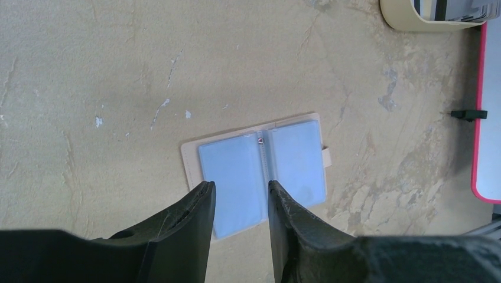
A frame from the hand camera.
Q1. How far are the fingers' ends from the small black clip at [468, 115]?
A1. 16.5 inches

